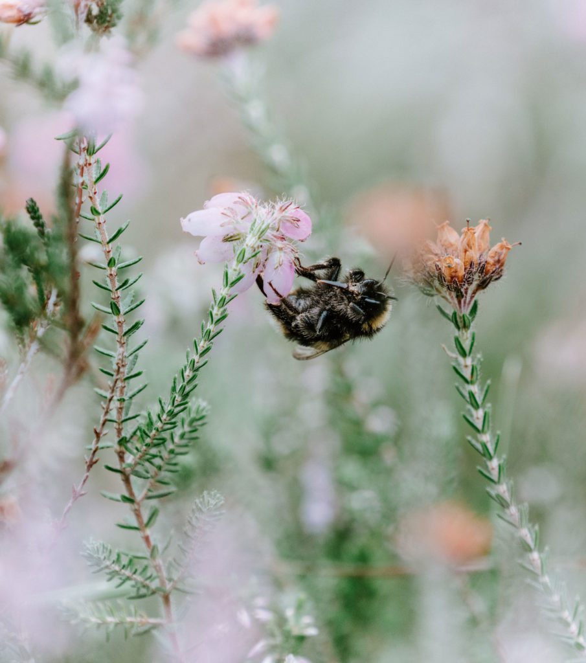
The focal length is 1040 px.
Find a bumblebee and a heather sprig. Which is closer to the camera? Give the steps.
Bumblebee: at (331, 308), depth ≈ 15.3 cm
Heather sprig: at (175, 413), depth ≈ 11.6 cm
Compare the depths: 11.6 < 15.3
Closer: heather sprig
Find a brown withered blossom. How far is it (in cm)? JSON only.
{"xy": [458, 264], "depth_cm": 11.9}
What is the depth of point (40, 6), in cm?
12.5
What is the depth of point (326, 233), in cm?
19.9
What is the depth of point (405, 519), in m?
0.20
